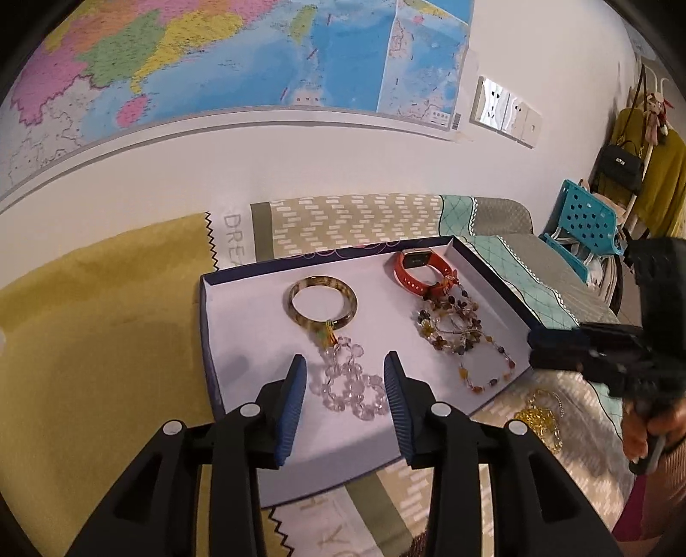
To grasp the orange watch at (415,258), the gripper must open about 0.07 m.
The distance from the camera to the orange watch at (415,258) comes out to 0.29 m.
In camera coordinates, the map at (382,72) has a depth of 0.23 m.
